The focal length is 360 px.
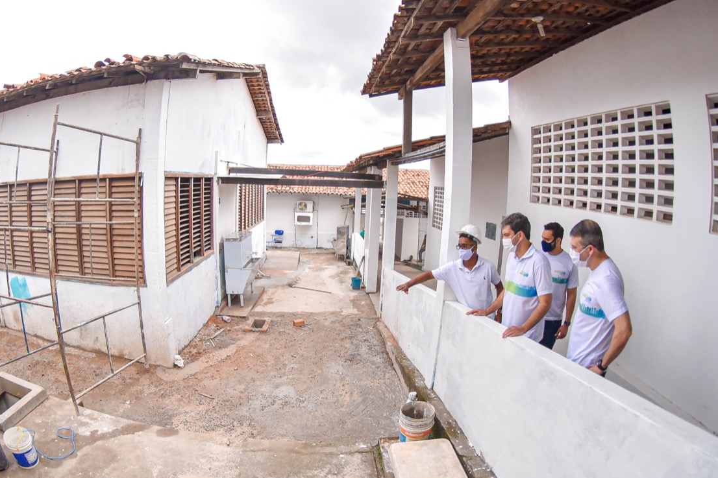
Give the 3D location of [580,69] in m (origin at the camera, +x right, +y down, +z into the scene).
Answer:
(2.79, -2.15, 4.68)

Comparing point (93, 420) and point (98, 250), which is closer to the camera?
point (93, 420)

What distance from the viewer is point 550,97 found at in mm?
5259

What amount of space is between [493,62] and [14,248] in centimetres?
895

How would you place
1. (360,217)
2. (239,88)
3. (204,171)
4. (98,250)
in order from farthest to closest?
(360,217), (239,88), (204,171), (98,250)

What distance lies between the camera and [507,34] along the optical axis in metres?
4.46

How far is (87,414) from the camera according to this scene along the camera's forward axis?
3.87 metres

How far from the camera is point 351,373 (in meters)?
5.75

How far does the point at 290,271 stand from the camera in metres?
12.7

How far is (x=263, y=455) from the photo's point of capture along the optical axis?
3508mm

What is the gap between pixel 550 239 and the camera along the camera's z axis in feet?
11.8

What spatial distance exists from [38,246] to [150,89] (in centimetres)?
360

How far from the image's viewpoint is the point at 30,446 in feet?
9.99

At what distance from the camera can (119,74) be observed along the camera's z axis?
4.96 m

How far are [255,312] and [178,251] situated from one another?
2730 mm

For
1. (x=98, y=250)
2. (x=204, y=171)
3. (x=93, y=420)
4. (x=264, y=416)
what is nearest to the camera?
(x=93, y=420)

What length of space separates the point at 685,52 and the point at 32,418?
7400 mm

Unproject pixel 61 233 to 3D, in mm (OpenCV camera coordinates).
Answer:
(-5015, -98, 5751)

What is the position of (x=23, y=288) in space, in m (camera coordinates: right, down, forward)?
(-6.16, 0.91, 6.25)

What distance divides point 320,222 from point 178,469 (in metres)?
15.9

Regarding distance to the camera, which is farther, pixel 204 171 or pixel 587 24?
pixel 204 171

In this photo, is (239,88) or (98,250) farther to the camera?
(239,88)

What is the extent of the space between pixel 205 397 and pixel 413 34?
556cm
